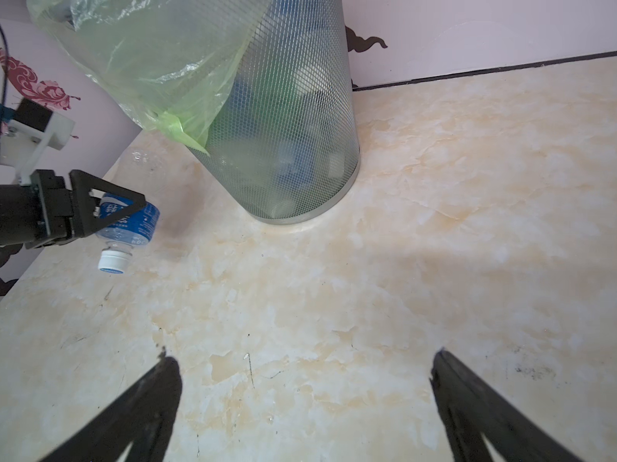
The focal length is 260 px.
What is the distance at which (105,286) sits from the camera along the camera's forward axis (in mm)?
435

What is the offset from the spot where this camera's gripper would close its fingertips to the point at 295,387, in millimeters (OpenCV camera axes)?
(-11, 101, 172)

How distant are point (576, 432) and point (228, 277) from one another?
358mm

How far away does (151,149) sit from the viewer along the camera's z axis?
2.099ft

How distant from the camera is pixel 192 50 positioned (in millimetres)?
172

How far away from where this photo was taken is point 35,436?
33.3 cm

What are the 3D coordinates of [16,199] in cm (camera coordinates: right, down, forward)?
(-28.5, -2.9, 24.7)

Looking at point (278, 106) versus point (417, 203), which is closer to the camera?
point (278, 106)

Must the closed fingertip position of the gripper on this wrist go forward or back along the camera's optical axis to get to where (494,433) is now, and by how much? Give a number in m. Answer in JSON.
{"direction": "back", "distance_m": 0.029}

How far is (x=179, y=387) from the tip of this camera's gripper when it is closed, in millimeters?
46

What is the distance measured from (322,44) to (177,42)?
0.406 ft

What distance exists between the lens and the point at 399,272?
0.29m

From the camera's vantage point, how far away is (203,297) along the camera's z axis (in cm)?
36.0

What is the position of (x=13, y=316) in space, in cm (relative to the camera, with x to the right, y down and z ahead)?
(-53.5, 14.5, 46.9)

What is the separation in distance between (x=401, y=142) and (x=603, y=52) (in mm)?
314

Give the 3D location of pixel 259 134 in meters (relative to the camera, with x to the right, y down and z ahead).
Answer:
(-0.048, -0.088, 0.247)

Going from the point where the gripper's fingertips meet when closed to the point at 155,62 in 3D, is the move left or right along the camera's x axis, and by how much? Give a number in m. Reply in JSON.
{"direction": "left", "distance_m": 0.104}

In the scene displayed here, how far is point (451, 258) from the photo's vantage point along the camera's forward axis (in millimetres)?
284

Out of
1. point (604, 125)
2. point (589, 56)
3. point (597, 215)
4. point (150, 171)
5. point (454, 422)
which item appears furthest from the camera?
point (150, 171)

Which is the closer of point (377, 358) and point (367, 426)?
point (367, 426)

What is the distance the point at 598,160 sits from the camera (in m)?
0.29

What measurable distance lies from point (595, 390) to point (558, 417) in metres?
0.03

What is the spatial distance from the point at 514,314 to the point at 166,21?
348 mm

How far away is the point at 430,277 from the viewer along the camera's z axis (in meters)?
0.28

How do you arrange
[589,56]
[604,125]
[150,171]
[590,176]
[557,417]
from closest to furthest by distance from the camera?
[557,417] → [590,176] → [604,125] → [589,56] → [150,171]

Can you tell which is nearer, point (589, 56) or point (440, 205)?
point (440, 205)

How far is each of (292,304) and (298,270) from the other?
0.139ft
